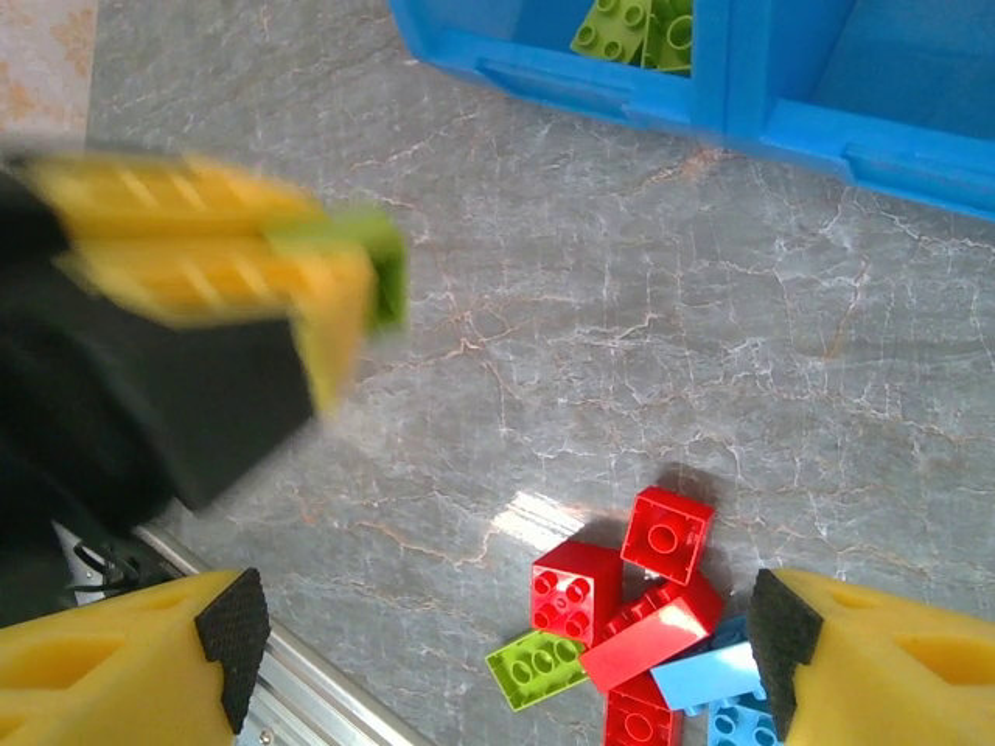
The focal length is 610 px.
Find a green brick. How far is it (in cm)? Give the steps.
Pixel: (537, 667)
Edge pixels: (525, 635), (554, 693)
Apparent size = √((554 − 525)² + (693 − 635)²) = 65 px
Real size ≈ 3.2 cm
Depth = focal length × real size / apparent size = 610 × 3.2 / 65 = 30.0 cm
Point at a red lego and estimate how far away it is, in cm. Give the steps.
Pixel: (669, 524)
Edge pixels: (654, 570), (679, 496)
Apparent size = √((679 − 654)² + (570 − 496)²) = 78 px
Real size ≈ 3.5 cm
Depth = focal length × real size / apparent size = 610 × 3.5 / 78 = 27.4 cm
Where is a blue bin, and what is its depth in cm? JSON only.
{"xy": [865, 92], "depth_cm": 23.4}
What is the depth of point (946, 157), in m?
0.181
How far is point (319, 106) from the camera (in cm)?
38.9
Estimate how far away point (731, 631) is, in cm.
26.7
